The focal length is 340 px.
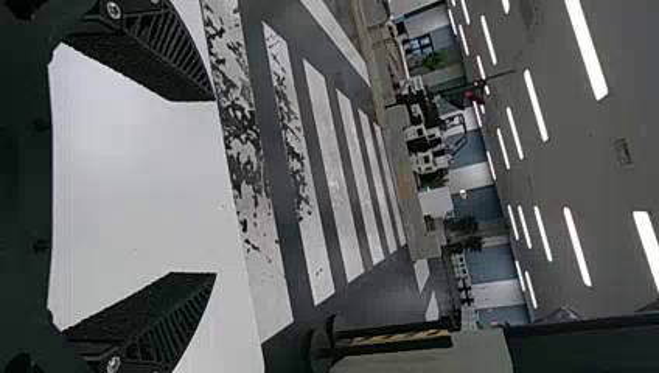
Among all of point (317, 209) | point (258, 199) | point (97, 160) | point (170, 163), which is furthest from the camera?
point (317, 209)

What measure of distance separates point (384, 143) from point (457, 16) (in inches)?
339.12

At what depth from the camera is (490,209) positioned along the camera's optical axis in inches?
562.81

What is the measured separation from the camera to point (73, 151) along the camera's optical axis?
38.0 cm

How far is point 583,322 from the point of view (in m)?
1.22

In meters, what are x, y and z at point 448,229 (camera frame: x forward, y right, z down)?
(14.768, 4.971, 1.938)

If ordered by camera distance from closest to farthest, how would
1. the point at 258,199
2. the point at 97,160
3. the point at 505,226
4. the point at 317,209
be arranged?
1. the point at 97,160
2. the point at 258,199
3. the point at 317,209
4. the point at 505,226

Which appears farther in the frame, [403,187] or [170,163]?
[403,187]

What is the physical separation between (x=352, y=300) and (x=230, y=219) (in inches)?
106.81

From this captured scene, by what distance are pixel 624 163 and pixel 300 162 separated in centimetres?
314.9

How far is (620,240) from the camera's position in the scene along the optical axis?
12.468 feet

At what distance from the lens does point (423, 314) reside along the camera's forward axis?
20.488ft

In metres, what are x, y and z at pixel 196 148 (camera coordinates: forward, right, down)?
(0.564, -0.231, -0.061)

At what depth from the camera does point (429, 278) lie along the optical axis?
8.00m

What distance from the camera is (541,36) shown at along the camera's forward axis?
4.74 metres

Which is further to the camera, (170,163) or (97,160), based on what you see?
(170,163)

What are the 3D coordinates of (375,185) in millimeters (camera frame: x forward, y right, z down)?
(4980, 596, 10)

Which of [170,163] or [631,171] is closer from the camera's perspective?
[170,163]

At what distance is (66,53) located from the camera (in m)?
0.40

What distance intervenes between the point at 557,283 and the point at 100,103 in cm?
903.0

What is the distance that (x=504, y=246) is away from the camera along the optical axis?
45.734 ft

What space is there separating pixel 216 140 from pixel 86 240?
0.29 metres

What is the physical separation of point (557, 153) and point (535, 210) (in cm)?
299.1
